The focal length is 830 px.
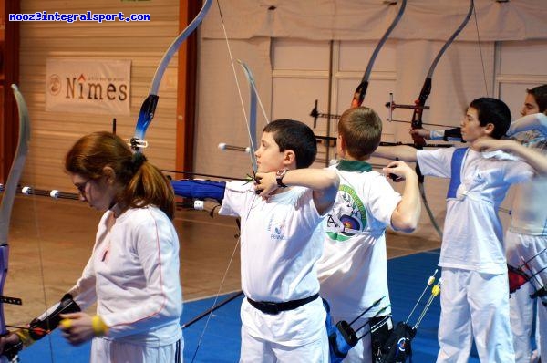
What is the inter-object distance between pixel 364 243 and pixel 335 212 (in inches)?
6.2

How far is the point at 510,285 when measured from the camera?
3.96m

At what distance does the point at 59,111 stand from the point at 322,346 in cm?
1013

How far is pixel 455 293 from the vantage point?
11.7 feet

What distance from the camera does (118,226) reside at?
2.09 m

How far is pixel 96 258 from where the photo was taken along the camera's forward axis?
85.8 inches

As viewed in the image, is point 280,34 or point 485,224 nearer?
point 485,224

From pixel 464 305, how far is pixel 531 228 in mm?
725

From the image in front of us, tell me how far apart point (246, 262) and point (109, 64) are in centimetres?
925

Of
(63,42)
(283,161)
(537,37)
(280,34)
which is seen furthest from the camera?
(63,42)

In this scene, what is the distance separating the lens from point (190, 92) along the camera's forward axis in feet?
34.5

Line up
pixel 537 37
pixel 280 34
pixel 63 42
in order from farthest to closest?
pixel 63 42 → pixel 280 34 → pixel 537 37

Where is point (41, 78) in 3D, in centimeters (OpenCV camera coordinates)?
(-342, -151, 1226)

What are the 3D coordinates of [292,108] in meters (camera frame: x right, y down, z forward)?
(0.22, -0.86, 9.71)

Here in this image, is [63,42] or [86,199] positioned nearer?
[86,199]

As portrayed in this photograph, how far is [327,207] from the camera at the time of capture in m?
2.46

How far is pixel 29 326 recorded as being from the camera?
2.24 m

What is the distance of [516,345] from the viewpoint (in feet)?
13.3

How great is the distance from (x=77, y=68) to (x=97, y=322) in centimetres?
1031

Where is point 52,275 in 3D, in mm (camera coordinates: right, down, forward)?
(-1694, 723, 6367)

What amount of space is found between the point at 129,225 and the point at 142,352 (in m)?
0.33

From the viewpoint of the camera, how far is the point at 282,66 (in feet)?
32.2

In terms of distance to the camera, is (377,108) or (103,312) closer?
(103,312)
